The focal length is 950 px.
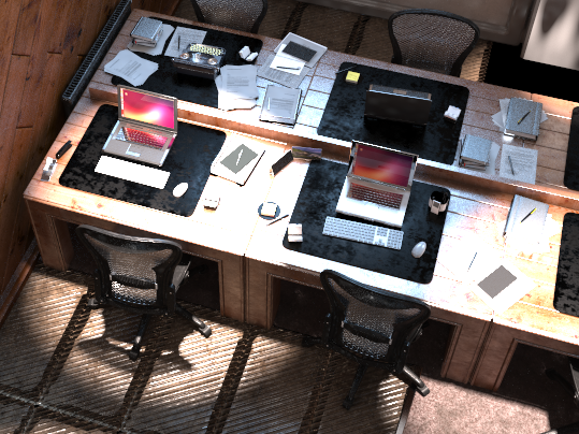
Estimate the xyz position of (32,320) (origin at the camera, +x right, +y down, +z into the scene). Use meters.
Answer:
(-1.59, 0.64, 5.88)

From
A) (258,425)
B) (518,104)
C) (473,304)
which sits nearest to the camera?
(473,304)

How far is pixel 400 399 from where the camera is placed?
5653 millimetres

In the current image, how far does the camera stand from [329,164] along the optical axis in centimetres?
572

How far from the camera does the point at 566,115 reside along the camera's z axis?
19.7 feet

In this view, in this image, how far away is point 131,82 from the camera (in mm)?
6069

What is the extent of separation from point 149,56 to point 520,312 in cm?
286

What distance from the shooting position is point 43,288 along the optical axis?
6019mm

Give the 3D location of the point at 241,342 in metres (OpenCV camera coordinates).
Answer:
(-0.30, 0.76, 5.84)

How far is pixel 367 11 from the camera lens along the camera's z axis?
299 inches

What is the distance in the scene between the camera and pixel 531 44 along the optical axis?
7058 mm

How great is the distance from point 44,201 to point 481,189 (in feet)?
8.40

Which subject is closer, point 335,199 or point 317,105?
point 335,199

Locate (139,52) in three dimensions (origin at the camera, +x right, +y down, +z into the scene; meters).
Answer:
(-1.00, -1.10, 6.25)

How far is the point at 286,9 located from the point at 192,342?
3091mm

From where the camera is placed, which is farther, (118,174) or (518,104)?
(518,104)

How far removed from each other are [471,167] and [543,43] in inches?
70.3

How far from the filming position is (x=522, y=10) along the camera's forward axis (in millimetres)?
7161

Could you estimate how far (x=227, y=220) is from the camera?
17.9 feet

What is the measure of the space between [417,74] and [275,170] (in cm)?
125

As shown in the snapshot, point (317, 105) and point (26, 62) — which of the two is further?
point (317, 105)

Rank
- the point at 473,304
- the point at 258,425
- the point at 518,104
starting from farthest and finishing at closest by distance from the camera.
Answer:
the point at 518,104 > the point at 258,425 > the point at 473,304

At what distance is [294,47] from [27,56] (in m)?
1.81
